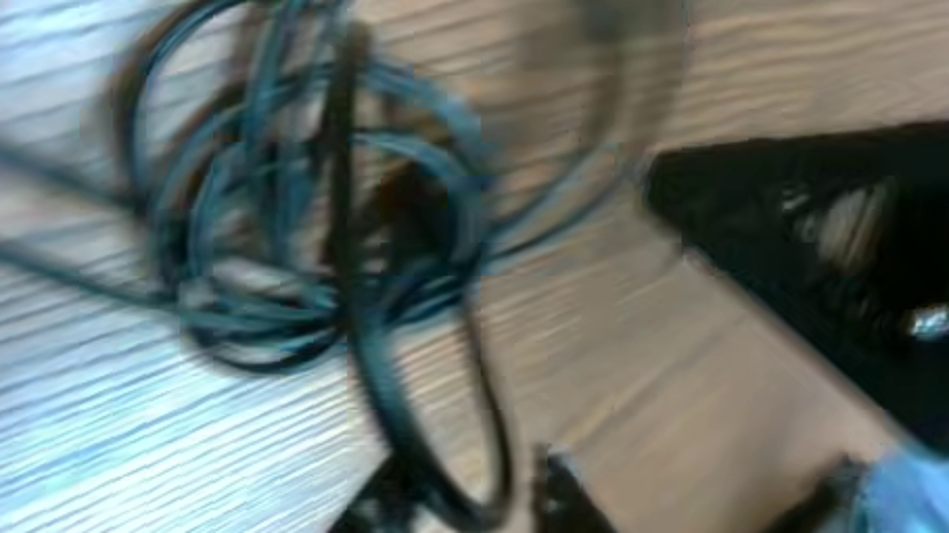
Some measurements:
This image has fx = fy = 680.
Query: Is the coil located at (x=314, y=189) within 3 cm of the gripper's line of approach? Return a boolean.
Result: false
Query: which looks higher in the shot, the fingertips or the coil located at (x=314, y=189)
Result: the coil located at (x=314, y=189)
